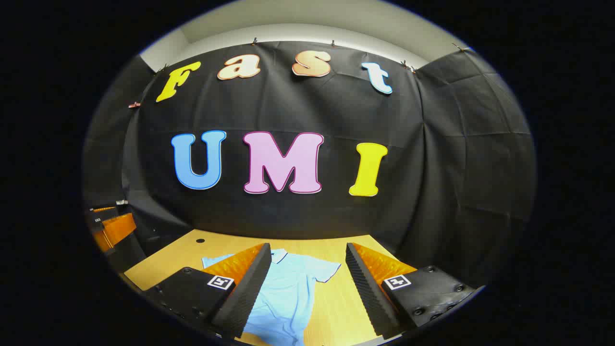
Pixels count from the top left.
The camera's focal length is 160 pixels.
The shirt is how far from the camera? ~35.2cm
How far from the spot at 404,125 is the spot at 301,227? ~87.4cm
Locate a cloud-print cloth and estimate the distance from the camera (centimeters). This image doesn't seem to have a cloud-print cloth in it.
